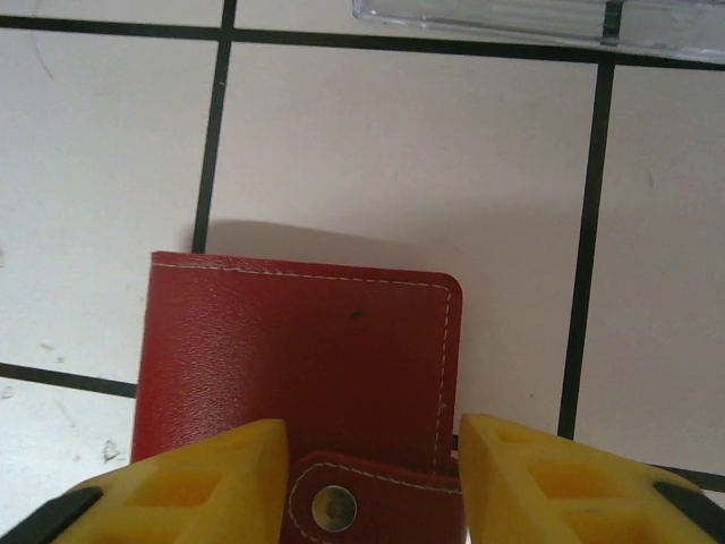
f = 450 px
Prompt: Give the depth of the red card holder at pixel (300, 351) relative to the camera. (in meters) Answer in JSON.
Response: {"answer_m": 0.099}

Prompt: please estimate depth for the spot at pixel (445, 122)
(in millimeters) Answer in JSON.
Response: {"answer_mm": 114}

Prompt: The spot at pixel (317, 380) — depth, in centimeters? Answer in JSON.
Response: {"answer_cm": 9.8}

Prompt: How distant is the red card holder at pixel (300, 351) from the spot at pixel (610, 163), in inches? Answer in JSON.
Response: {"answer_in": 3.4}

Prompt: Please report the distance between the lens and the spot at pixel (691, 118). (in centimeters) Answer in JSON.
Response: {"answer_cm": 10.8}

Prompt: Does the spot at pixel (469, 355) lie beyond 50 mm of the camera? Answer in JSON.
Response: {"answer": true}

